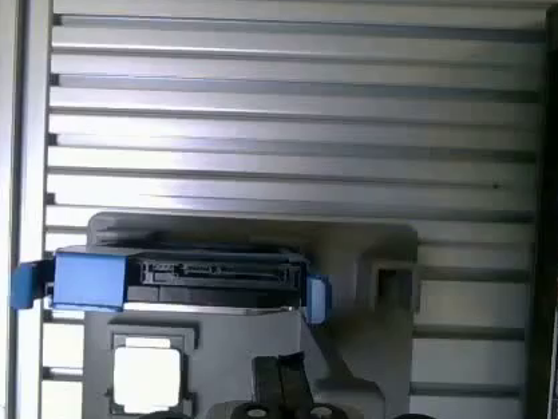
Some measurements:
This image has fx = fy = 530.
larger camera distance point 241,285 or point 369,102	Point 369,102
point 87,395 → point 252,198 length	168 millimeters
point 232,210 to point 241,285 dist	157 millimeters
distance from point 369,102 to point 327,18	63 millimeters
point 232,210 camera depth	352 millimeters
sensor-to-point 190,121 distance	350 millimeters
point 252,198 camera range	353 millimeters
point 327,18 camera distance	356 millimeters
